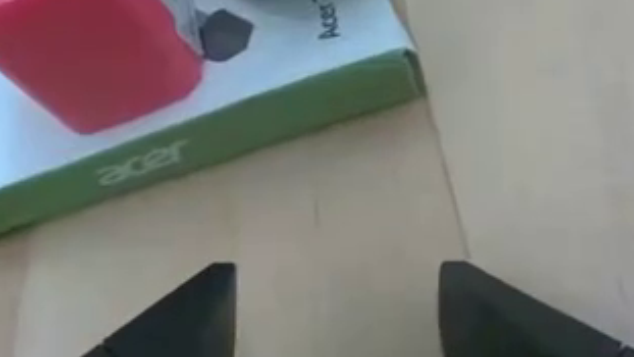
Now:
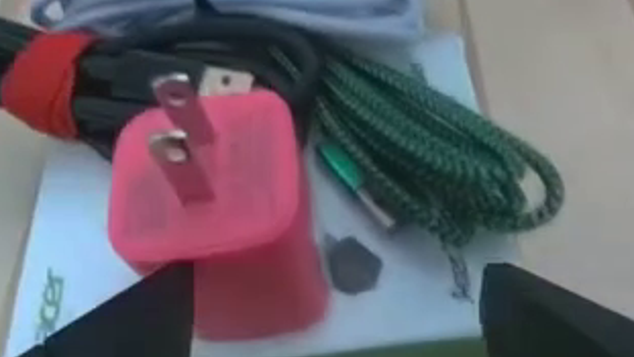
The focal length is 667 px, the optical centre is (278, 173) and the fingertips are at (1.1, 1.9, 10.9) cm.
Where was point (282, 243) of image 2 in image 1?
out of view
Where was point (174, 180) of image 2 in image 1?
out of view
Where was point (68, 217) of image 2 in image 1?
out of view
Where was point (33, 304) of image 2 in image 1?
out of view
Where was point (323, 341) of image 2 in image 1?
[197, 107]
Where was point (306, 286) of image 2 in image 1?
[158, 37]
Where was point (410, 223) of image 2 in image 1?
out of view
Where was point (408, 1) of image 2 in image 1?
out of view
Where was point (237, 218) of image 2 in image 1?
out of view
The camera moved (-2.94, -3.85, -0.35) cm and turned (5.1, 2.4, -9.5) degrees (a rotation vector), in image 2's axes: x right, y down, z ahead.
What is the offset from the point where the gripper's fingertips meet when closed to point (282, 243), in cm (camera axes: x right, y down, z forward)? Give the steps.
Same point in image 1: out of view, so can't triangulate
Depth by eye ≈ 11.2 cm
Right of the camera = (x - centre x) * depth / focal length = (282 - 278) * 11.2 / 667 = 0.1 cm
Down from the camera = (y - centre y) * depth / focal length = (243 - 173) * 11.2 / 667 = 1.2 cm
From the fingertips = (right, down, depth) - fingertips = (0.1, 1.2, 11.2) - (1.1, 1.9, 10.9) = (-1.0, -0.7, 0.3) cm
Between the fingers? yes
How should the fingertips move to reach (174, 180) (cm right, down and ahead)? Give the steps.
Same point in image 1: out of view, so can't triangulate
Depth by eye ≈ 11.3 cm
Right of the camera = (x - centre x) * depth / focal length = (174 - 278) * 11.3 / 667 = -1.8 cm
Down from the camera = (y - centre y) * depth / focal length = (180 - 173) * 11.3 / 667 = 0.1 cm
From the fingertips = (right, down, depth) - fingertips = (-1.8, 0.1, 11.3) - (1.1, 1.9, 10.9) = (-2.9, -1.8, 0.4) cm
Between the fingers? maybe
